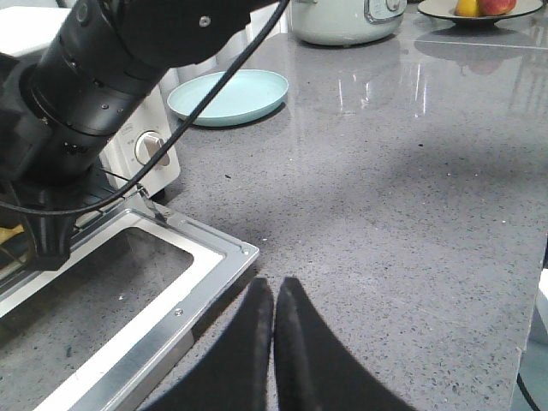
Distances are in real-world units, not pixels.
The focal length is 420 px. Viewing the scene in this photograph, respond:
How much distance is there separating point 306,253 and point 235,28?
24.5 centimetres

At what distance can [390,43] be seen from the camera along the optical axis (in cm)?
86.6

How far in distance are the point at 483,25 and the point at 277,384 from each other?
979mm

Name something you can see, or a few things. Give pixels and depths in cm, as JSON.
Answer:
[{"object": "pale rounded appliance", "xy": [342, 20], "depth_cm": 84.4}]

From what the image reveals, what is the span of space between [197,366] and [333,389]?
0.076 ft

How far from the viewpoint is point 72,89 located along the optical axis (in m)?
0.217

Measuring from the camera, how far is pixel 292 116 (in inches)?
25.23

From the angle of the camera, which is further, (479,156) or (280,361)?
(479,156)

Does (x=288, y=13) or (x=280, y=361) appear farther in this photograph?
(x=288, y=13)

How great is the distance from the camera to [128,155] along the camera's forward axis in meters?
0.411

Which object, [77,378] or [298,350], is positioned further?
[77,378]

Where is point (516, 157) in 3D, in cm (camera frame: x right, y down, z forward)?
(27.6, -3.5, 48.5)

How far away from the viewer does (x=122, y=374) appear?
27.1cm

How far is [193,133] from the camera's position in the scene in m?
0.633

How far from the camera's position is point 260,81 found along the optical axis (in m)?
0.745

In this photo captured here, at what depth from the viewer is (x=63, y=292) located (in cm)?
38.6

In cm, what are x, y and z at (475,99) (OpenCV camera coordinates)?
(29.1, -12.8, 61.5)

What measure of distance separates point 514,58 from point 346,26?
0.309 m
